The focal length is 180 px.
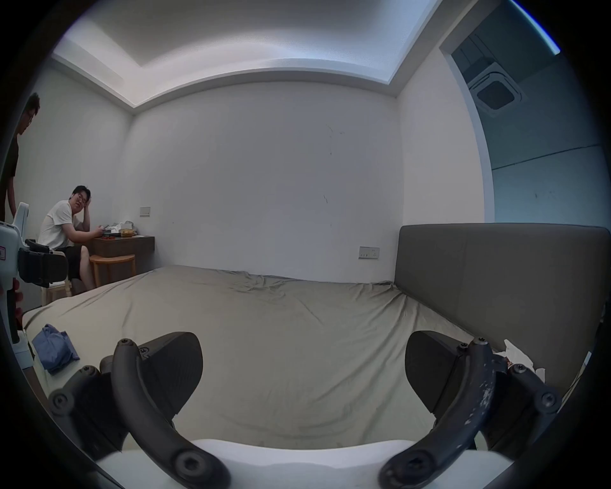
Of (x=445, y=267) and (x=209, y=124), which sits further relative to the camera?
(x=209, y=124)

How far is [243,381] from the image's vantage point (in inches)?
14.32

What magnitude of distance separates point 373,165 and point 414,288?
1025 mm

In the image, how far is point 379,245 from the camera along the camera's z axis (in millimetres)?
1404

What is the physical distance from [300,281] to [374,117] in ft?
5.244

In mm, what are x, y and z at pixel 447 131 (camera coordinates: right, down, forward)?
(881, -703, 746)

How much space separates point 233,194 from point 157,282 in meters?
0.885

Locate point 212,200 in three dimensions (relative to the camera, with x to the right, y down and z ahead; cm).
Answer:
(-78.1, -37.4, 136.3)

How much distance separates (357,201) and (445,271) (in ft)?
2.779

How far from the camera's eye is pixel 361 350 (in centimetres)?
53.7

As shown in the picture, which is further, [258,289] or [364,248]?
[364,248]

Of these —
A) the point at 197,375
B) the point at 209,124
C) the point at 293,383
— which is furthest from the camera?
the point at 209,124

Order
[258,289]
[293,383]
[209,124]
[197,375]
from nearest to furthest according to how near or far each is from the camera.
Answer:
[197,375]
[293,383]
[258,289]
[209,124]

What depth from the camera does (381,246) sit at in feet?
4.607

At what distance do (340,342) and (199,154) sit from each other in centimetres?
176.5

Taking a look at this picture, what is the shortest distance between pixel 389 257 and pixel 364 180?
67.1 cm

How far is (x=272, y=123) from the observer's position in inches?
52.03

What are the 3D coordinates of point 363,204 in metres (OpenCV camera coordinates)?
(0.465, -0.327, 1.382)

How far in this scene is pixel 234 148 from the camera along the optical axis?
1332 mm

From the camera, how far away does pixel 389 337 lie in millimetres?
606

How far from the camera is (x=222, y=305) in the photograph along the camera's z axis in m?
0.803

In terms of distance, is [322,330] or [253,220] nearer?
[322,330]

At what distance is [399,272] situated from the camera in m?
1.298
